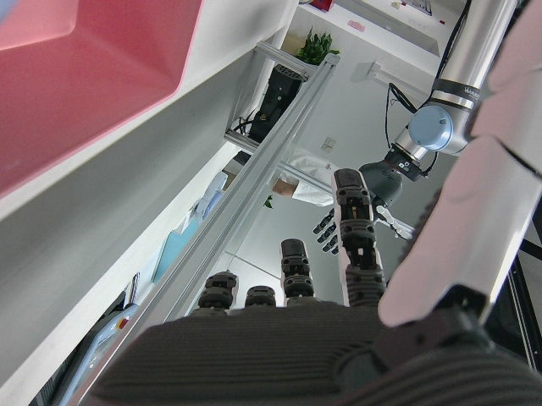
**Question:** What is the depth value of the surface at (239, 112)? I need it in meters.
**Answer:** It's 1.14 m away.

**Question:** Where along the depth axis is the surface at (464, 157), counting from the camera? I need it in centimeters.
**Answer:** It's 8 cm away.

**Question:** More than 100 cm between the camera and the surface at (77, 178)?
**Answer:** nope

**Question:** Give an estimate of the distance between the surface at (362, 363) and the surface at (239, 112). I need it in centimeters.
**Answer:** Roughly 111 cm in a straight line.

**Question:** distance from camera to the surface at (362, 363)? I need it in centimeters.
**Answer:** It's 7 cm away.

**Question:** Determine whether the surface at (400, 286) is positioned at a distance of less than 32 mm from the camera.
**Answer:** nope

